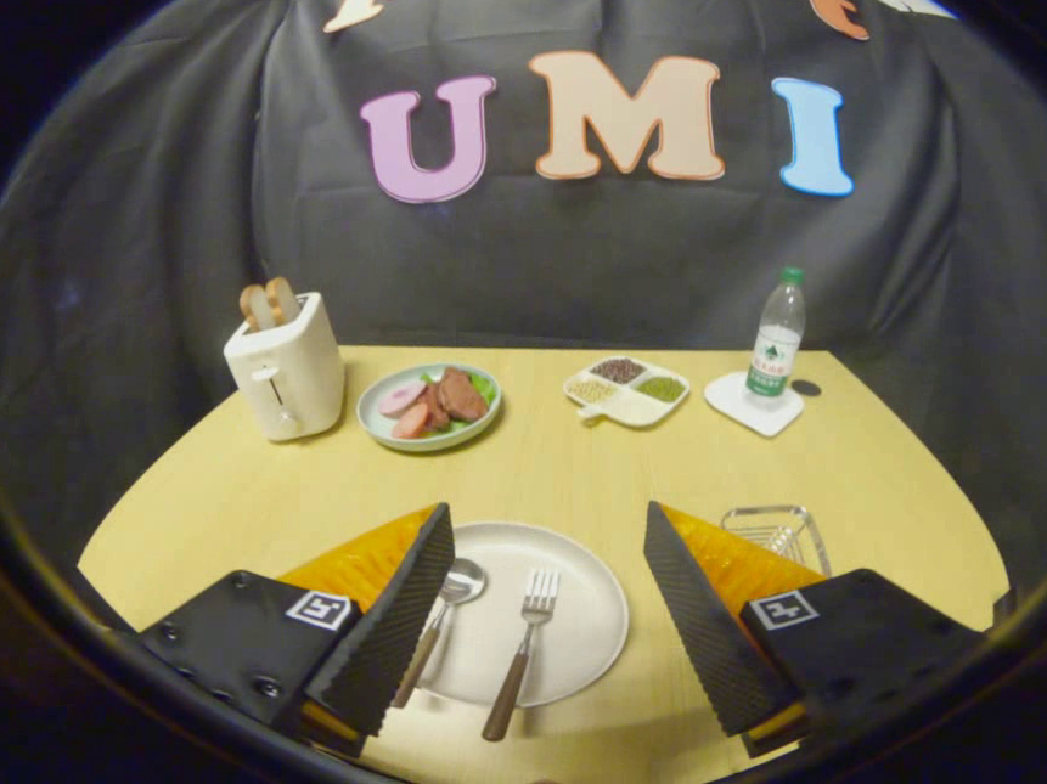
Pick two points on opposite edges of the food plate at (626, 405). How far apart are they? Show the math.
Physical span ≈ 17.8 cm
Edge pixels: (568, 378), (681, 402)
Span in the image = sqrt((681 - 568)^2 + (402 - 378)^2) = 116 px
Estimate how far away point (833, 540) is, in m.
0.301
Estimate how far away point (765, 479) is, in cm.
40.5
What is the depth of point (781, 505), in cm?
36.5
